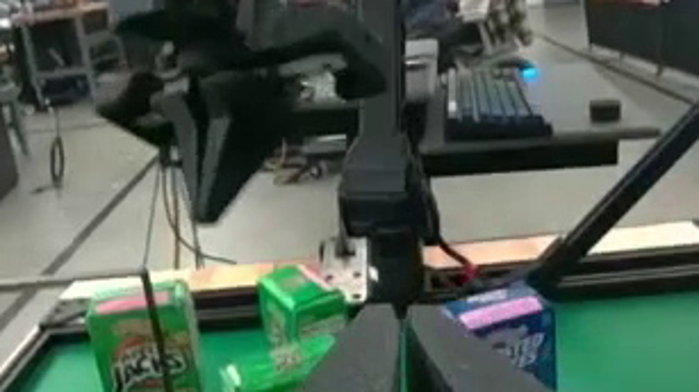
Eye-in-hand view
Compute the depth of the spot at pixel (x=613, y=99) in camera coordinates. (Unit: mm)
1243 millimetres or so.
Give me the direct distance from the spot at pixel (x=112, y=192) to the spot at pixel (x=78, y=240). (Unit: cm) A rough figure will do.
Roughly 70 centimetres in a straight line.
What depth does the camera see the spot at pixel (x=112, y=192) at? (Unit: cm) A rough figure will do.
I'd estimate 423 centimetres.
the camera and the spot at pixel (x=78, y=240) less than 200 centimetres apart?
no
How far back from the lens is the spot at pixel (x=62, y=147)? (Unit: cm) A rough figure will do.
Approximately 519 centimetres.
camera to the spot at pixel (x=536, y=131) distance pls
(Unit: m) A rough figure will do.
About 1.10 metres from the camera.
